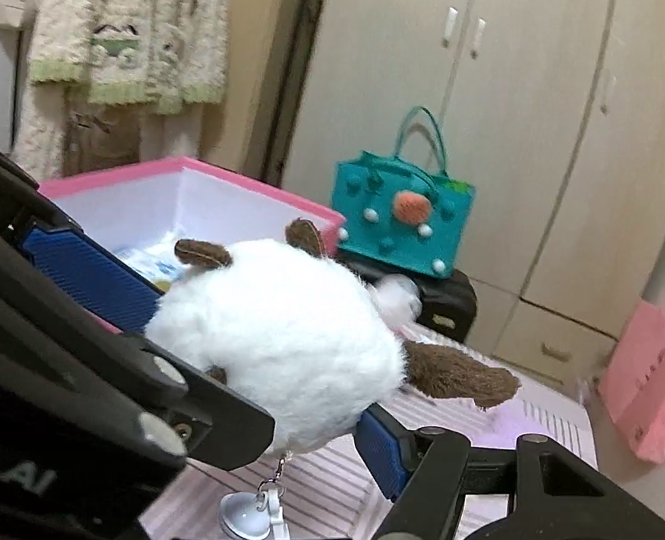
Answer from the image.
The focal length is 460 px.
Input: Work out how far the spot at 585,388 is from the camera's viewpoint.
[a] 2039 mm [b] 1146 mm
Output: b
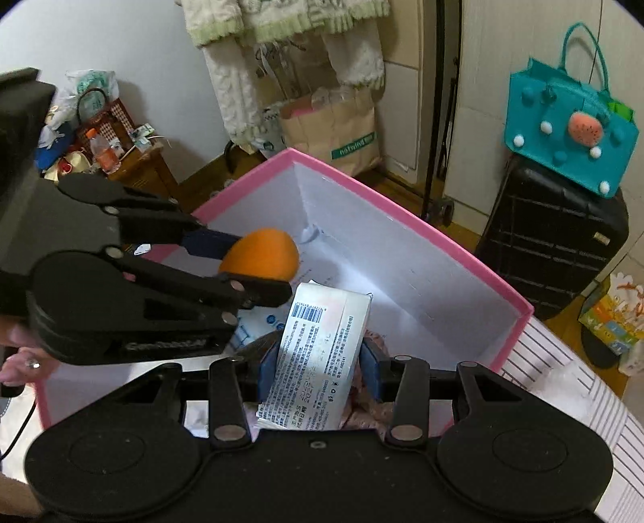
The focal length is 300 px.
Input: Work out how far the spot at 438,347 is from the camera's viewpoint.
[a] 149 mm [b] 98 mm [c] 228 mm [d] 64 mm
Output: c
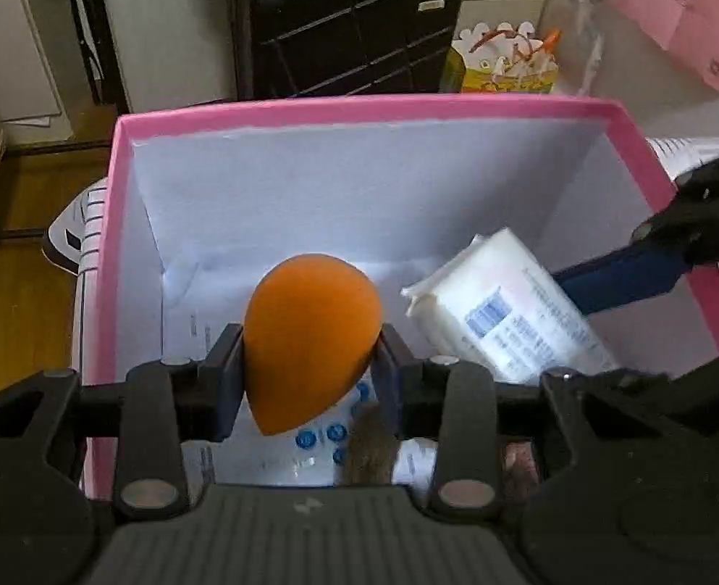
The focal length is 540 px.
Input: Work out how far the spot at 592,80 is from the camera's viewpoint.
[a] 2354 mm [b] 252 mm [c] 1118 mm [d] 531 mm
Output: c
